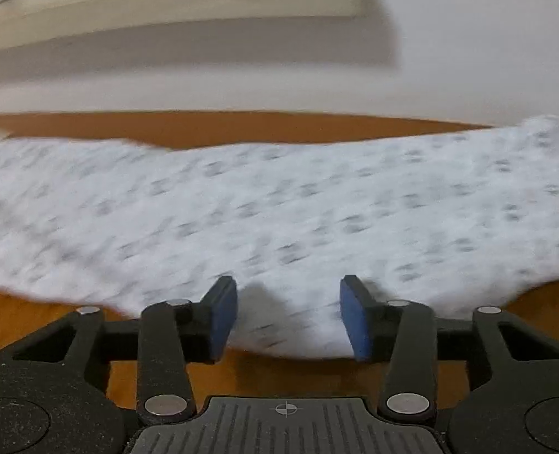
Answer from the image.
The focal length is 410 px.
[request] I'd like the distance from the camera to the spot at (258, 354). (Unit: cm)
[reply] The spot at (258, 354) appears at a camera distance of 16.5 centimetres.
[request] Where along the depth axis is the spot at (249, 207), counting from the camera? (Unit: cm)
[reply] Relative to the camera, the spot at (249, 207) sits at a depth of 22.1 centimetres.
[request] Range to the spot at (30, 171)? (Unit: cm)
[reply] The spot at (30, 171) is at a depth of 27.3 centimetres.
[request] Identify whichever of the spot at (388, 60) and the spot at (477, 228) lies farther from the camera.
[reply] Of the spot at (388, 60) and the spot at (477, 228), the more distant from the viewpoint is the spot at (388, 60).
